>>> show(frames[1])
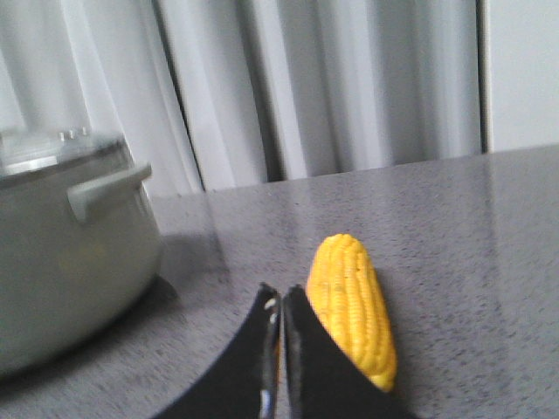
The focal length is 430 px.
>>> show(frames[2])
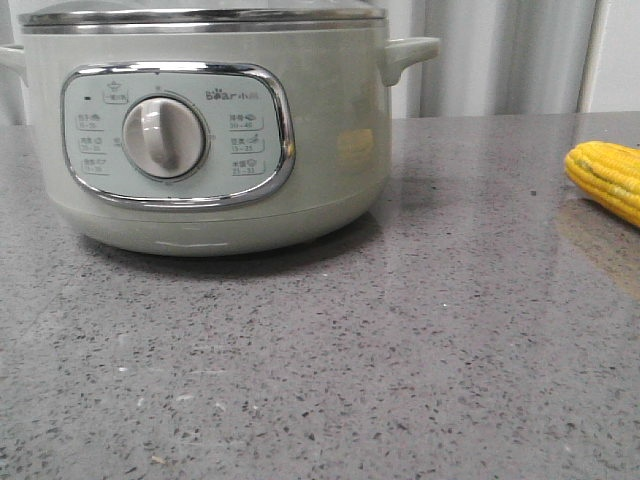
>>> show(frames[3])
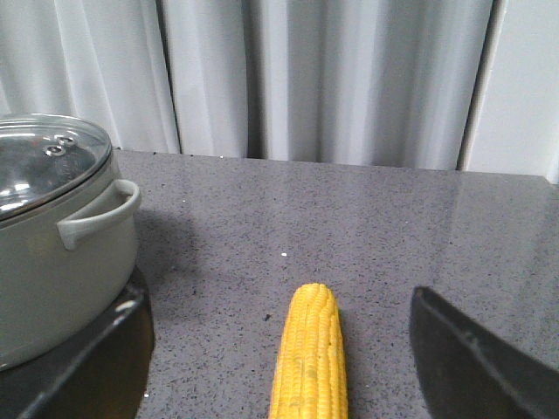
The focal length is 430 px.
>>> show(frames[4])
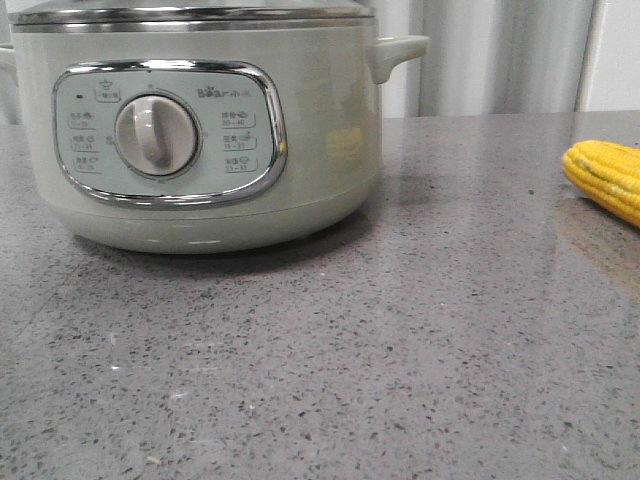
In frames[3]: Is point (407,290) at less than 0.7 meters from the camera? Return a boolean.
true
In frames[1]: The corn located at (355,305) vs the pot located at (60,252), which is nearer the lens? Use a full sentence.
Of the corn located at (355,305) and the pot located at (60,252), the lower depth value goes to the corn.
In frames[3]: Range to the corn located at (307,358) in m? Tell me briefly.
The corn located at (307,358) sits 0.295 meters from the camera.
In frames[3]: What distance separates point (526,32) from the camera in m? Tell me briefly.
Point (526,32) is at a depth of 0.551 meters.
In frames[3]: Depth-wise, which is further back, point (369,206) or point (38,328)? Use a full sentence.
Of point (369,206) and point (38,328), the camera is farther from point (369,206).
